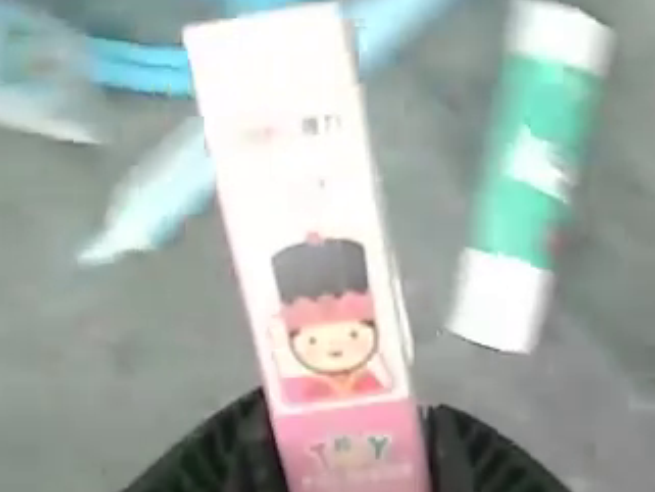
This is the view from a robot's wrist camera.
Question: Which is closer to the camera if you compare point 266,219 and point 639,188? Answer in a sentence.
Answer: I'd say point 266,219.

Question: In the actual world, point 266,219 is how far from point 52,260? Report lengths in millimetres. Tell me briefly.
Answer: roughly 144 mm

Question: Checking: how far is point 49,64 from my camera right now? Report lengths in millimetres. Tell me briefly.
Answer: 233 mm from the camera.

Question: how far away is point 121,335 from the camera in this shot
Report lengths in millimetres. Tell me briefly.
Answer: Estimated at 243 mm.

